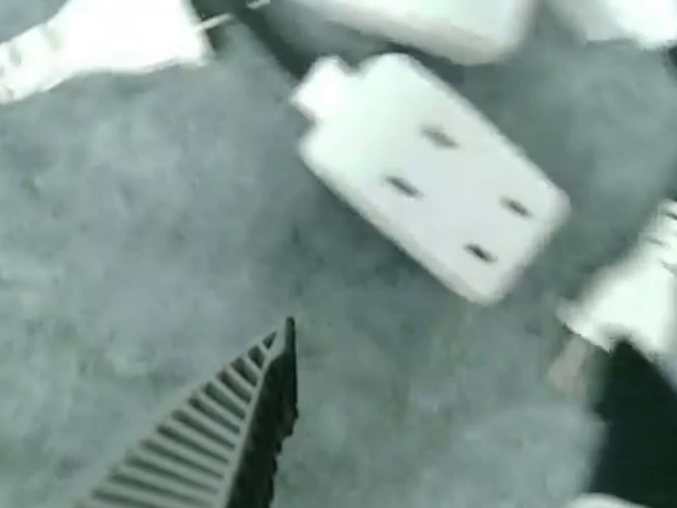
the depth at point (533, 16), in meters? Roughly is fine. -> I'd estimate 0.14 meters.
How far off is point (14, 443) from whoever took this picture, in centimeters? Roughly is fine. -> About 14 centimeters from the camera.
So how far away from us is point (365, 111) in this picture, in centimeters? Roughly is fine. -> Approximately 12 centimeters.
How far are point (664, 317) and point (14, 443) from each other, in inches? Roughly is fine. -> They're about 6 inches apart.
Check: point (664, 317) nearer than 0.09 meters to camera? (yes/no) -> no
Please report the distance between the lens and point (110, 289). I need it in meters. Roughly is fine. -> Approximately 0.13 meters.
